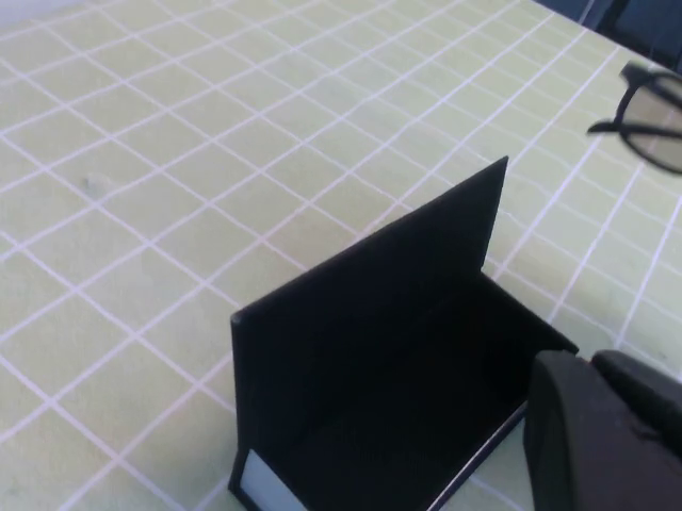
<question>the surface at [311, 46] or the surface at [461, 186] nearer to camera
Use a full sentence.</question>
<answer>From the camera's viewpoint, the closer of the surface at [311, 46] and the surface at [461, 186] is the surface at [461, 186].</answer>
<question>Where along the depth axis is the surface at [428, 127], counting from the camera in inches? Use a full sentence.</question>
<answer>The range from the camera to the surface at [428, 127] is 19.4 inches.</answer>
<question>I'm wondering how far the surface at [311, 46] is from the surface at [143, 467]. In inches, please. Use a full sentence.</question>
<answer>The direct distance between the surface at [143, 467] and the surface at [311, 46] works out to 14.8 inches.</answer>
